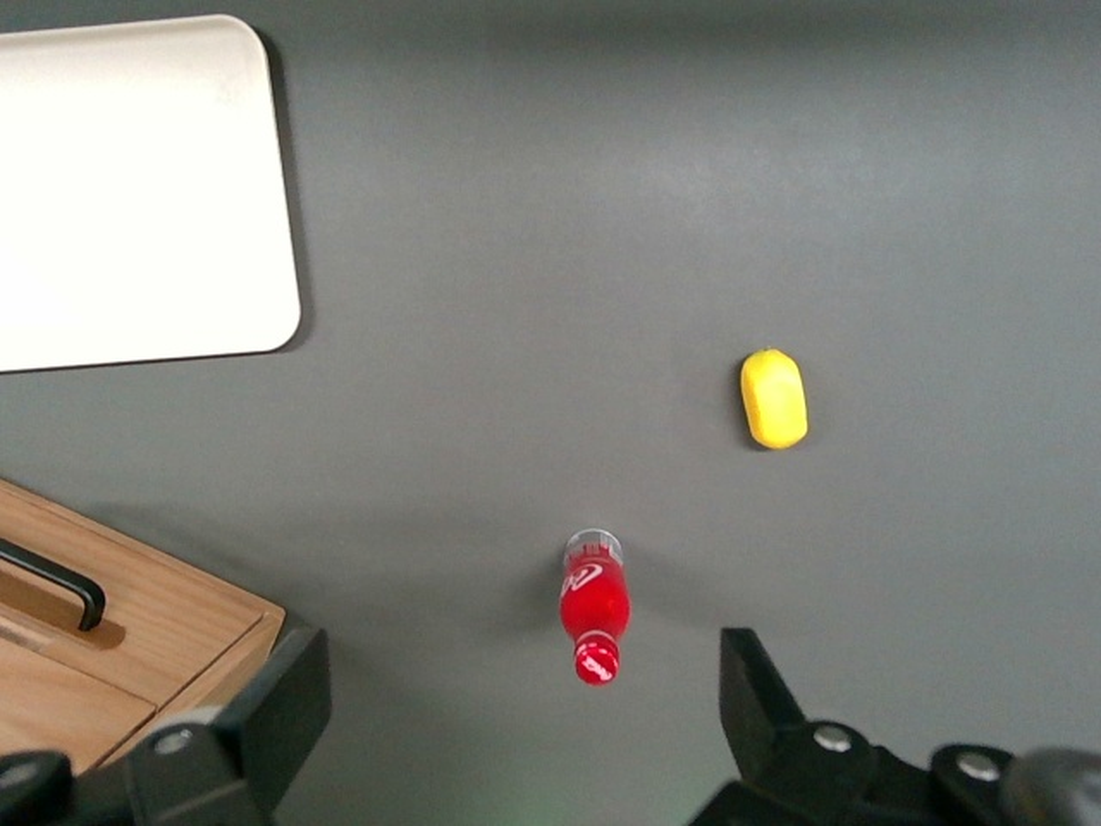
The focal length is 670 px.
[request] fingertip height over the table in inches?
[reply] 17 in
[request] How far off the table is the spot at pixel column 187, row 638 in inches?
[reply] 4 in
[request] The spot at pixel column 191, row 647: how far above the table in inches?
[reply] 4 in
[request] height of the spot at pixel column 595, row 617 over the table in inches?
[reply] 6 in
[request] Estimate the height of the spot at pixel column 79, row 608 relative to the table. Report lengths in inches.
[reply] 5 in
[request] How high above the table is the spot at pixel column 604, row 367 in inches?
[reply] 0 in
